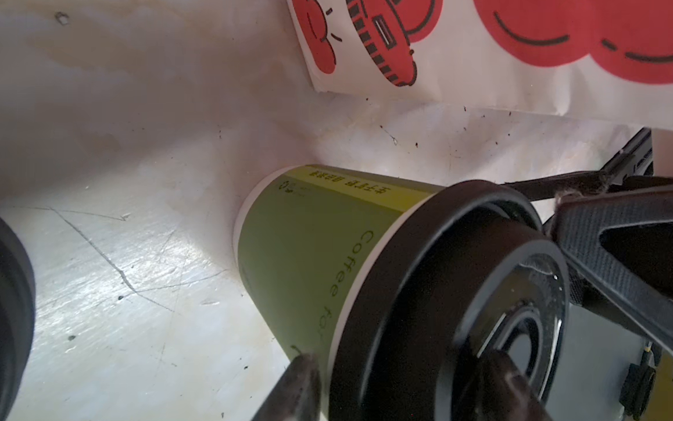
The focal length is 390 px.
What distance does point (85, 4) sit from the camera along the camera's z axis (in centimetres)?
13.3

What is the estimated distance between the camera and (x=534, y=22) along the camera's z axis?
0.08 m

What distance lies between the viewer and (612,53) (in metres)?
0.07

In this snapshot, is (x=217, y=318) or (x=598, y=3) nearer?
(x=598, y=3)

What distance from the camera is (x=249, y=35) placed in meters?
0.16

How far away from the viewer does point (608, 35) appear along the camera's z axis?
0.221ft

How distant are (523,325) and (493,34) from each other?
7.3 centimetres

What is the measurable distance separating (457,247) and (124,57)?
0.421 feet

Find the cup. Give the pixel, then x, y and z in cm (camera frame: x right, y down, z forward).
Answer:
(308, 247), at (-0.8, 1.0, 13.1)

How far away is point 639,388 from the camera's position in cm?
66.7

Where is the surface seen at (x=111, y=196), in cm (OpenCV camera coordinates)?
(-7.9, -0.6, 15.5)

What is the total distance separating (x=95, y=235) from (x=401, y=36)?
0.414ft

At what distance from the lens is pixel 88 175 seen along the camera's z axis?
0.489 feet

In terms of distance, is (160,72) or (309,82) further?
(309,82)

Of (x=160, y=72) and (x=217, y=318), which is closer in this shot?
(x=160, y=72)

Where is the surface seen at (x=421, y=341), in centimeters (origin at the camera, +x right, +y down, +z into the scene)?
(2.0, 2.7, 9.0)

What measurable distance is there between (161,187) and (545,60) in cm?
14.3

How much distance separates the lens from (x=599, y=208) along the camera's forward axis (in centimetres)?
12.1
